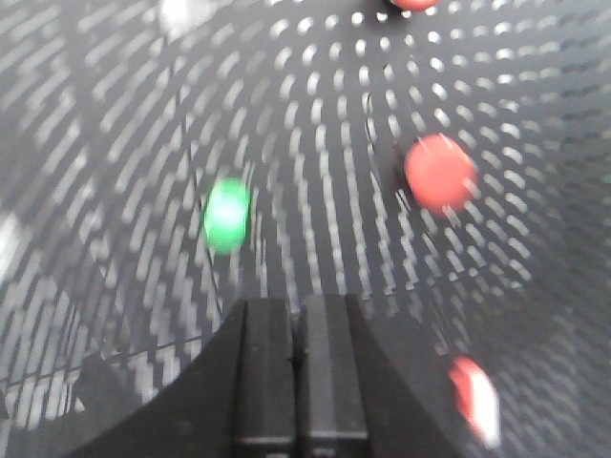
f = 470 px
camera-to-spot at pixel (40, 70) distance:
0.238 m.
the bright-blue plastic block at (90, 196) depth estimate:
Not in this picture.
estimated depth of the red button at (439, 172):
0.260 m.
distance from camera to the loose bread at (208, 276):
No loose bread in this image.
